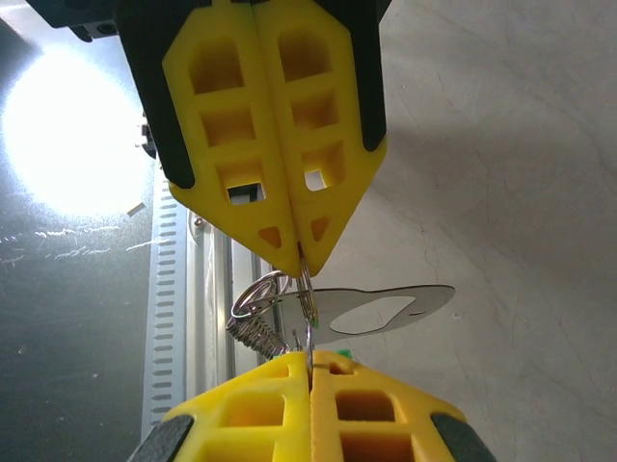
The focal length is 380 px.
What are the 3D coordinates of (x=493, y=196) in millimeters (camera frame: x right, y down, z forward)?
(197, -37, 393)

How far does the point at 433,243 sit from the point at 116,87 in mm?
438

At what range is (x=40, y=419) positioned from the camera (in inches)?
13.85

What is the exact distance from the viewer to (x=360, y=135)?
0.086 metres

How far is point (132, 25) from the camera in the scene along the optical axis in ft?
0.238

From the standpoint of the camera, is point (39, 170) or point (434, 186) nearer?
point (434, 186)

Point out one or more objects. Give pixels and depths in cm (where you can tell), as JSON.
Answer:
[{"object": "small coiled spring", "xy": [251, 335]}, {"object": "keyring", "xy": [308, 313]}, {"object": "flat silver tag", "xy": [386, 308], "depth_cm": 35.8}]

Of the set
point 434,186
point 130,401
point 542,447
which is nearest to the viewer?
point 542,447

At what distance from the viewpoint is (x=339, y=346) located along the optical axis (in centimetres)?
35.5

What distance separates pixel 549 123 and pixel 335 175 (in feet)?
1.420

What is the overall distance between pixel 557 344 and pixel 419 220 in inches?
6.53

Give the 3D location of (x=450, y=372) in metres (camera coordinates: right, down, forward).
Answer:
(0.132, 0.126, 0.339)

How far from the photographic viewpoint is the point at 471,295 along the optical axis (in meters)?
0.361

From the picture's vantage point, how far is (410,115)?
0.437 meters

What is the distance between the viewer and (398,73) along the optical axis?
1.508ft

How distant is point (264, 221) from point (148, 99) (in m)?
0.036

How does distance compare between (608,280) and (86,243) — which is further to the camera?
(86,243)

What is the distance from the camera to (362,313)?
359 millimetres
